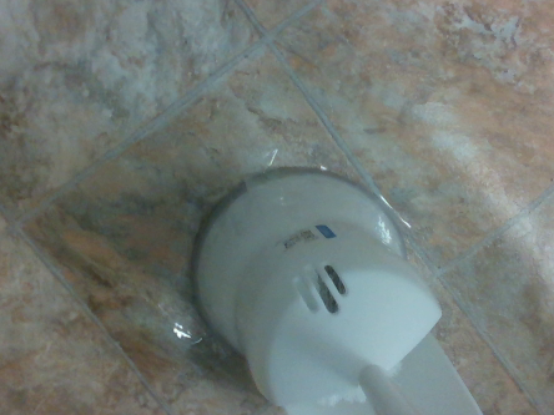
depth offset the surface at (512, 110) relative to the surface at (406, 305) (centimeters): 20.1
the surface at (417, 137) camera depth (centimeters): 50.2
est. distance the surface at (432, 365) to the surface at (417, 137) (centimeters): 16.9
the surface at (512, 110) → the surface at (406, 305) length (centimeters): 25.1
